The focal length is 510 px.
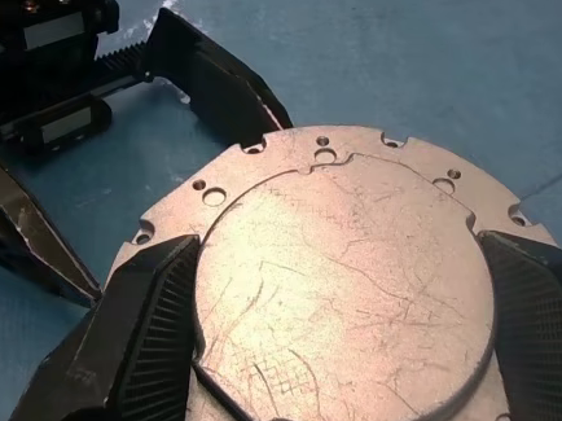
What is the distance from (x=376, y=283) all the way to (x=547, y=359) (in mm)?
31

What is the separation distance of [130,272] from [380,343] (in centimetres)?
4.4

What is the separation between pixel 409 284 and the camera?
0.096 m

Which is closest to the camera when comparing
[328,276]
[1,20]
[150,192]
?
[328,276]

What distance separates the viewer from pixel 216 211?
0.359 ft

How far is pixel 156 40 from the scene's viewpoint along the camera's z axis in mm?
185

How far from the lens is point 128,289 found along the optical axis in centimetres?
8.0

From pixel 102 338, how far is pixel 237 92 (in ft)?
0.364

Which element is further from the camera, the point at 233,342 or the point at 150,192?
the point at 150,192

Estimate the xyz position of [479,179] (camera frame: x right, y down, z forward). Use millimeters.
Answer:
(45, -7, 115)

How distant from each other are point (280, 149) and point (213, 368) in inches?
2.16

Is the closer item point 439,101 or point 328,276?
point 328,276

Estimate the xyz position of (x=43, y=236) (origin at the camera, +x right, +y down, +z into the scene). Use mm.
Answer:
(-55, 6, 119)

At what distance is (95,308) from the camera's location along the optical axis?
0.248 feet

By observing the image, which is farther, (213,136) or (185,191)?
(213,136)

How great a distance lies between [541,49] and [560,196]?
0.077 metres

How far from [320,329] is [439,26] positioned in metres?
0.175

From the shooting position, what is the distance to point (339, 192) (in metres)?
0.110

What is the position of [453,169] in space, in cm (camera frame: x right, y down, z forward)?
(4.0, -0.9, 11.7)

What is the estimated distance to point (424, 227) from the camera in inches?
4.05

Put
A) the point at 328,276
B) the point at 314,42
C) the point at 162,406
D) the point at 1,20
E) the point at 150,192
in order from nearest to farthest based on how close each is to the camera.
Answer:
the point at 162,406, the point at 328,276, the point at 1,20, the point at 150,192, the point at 314,42

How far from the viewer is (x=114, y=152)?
7.15 inches

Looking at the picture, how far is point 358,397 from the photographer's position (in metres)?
0.083
